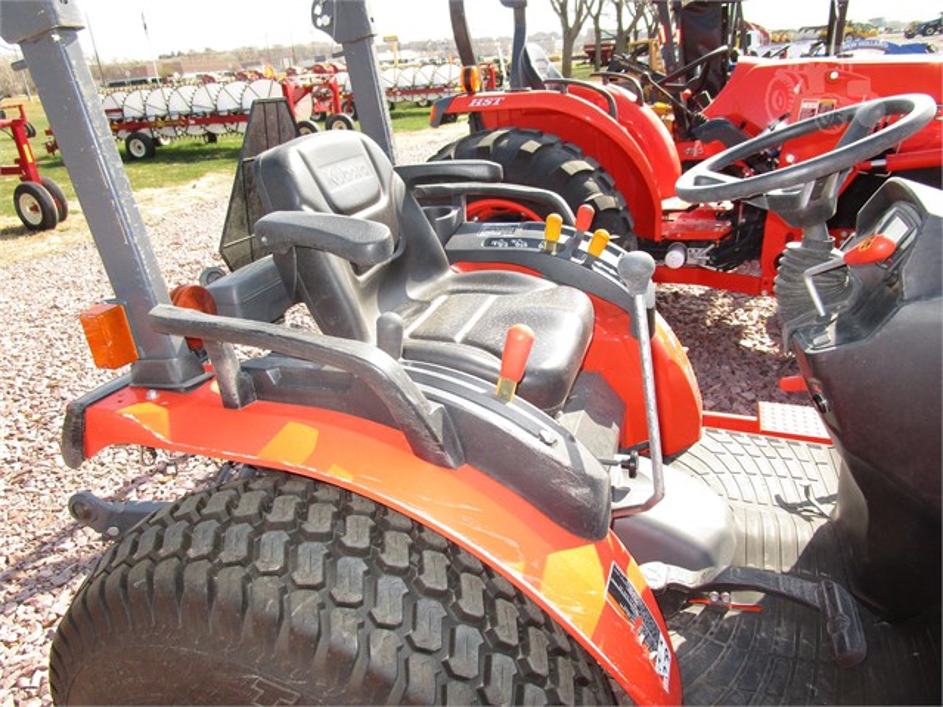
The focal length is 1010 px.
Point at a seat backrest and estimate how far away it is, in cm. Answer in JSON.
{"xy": [359, 197], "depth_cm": 198.8}
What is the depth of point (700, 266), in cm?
300.8
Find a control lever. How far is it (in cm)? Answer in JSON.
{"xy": [642, 295], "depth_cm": 163.4}
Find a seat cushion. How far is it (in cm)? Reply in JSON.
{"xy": [487, 323], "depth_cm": 187.8}
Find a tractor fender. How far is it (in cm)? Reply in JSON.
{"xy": [588, 138], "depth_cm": 319.0}
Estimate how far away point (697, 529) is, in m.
1.645
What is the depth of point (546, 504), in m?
1.343
